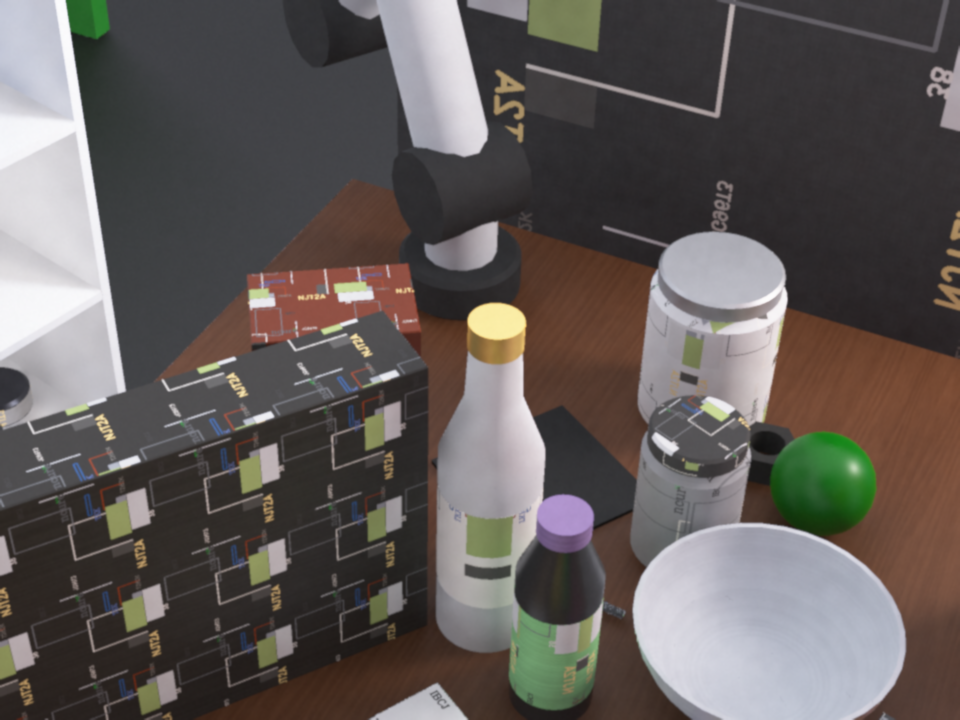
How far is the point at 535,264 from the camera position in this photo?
1.267 metres

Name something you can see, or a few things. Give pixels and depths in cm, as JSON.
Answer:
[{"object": "bowl", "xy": [767, 627], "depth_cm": 98.4}, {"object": "jar", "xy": [713, 324], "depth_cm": 103.9}]

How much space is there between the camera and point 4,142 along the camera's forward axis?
1.690m

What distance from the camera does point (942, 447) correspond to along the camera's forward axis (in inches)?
44.01

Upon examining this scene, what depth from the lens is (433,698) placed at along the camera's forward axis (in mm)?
910

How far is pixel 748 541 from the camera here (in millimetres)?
985

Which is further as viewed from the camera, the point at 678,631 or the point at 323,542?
the point at 678,631

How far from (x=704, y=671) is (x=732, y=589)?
2.28 inches

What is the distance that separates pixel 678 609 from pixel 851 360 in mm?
302

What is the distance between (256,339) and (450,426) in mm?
126

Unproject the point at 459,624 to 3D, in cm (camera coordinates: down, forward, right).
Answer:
(15.7, 96.0, -1.2)

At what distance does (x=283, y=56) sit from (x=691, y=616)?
77.32 inches

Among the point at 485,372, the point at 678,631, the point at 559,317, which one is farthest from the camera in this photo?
the point at 559,317

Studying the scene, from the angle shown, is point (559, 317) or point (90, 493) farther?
point (559, 317)

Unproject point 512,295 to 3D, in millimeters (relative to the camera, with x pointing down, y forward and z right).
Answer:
(-49, 1220, 24)

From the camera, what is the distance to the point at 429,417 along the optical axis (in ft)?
3.702

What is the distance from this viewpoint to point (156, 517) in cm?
81.7

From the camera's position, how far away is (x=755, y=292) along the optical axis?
103.9cm
